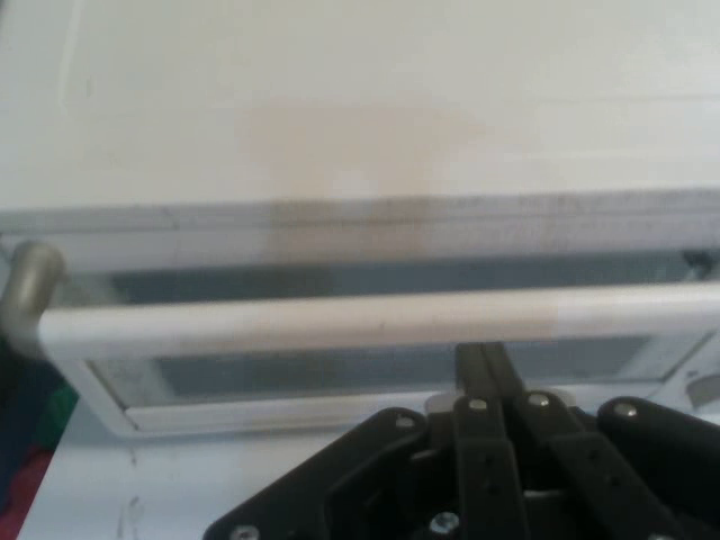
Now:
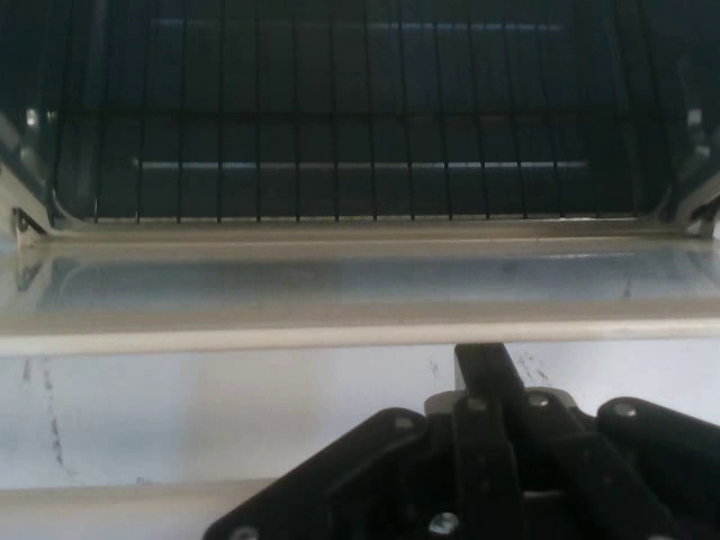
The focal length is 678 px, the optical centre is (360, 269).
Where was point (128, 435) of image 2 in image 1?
out of view
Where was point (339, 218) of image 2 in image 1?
[368, 389]
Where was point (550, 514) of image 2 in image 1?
on the gripper
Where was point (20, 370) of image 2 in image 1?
[118, 523]
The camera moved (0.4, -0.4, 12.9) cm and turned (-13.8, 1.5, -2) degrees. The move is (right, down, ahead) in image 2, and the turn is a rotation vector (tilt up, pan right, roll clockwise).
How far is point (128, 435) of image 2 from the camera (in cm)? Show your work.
Same point in image 1: out of view, so can't triangulate
Estimated depth ≈ 41.0 cm
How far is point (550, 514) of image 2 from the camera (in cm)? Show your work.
Same point in image 1: it moves with the camera, so can't triangulate
Estimated depth ≈ 11.0 cm
